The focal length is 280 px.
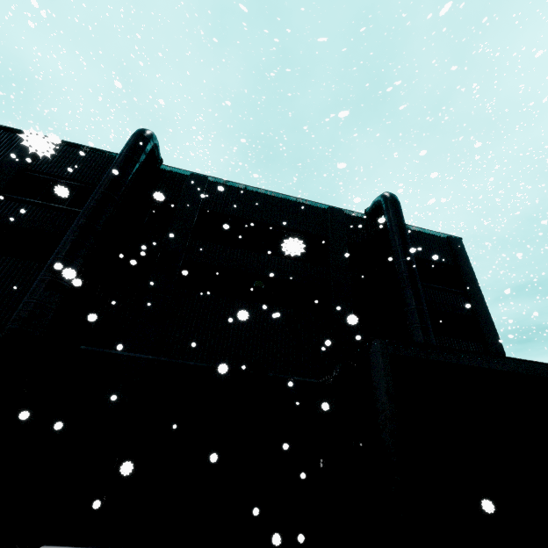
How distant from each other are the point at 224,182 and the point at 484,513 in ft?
51.1

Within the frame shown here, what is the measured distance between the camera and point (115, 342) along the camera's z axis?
1006 cm

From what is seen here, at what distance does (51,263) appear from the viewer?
30.1 feet

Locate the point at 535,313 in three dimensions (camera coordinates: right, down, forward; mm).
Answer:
(7507, 1155, 8074)

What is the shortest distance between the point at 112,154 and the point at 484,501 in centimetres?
1807

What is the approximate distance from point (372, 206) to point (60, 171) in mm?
16744

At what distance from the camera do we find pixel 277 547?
8.16m

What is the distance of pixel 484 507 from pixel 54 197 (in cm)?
1683

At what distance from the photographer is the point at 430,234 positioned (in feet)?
57.9

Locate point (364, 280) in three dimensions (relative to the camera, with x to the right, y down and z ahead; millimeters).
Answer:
(4617, 352, 14359)

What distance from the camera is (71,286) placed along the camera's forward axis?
9.33 meters

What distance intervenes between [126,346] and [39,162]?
34.8 feet

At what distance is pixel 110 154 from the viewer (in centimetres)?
1471

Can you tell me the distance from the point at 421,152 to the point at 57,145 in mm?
16886

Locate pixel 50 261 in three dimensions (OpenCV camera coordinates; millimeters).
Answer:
(-7350, -409, 9246)

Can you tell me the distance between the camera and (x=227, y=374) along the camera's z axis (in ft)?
34.1

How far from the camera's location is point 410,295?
480 inches

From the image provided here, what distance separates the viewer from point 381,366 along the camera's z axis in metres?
3.79
